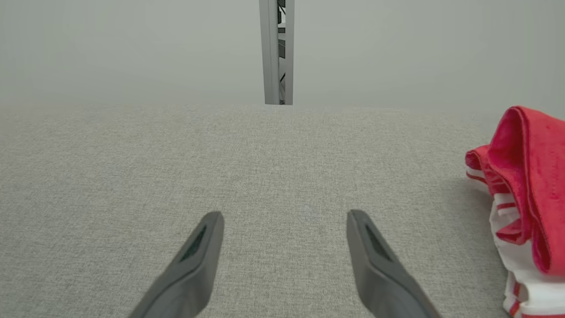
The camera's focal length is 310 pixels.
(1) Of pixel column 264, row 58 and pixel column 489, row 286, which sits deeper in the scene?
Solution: Pixel column 264, row 58 is more distant.
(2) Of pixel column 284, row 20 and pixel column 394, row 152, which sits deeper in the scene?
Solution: Pixel column 284, row 20 is more distant.
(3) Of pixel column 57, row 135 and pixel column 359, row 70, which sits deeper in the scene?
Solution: Pixel column 359, row 70 is more distant.
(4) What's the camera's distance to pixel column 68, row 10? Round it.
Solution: 26 inches.
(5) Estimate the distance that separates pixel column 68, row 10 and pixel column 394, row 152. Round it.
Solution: 29 inches or so.
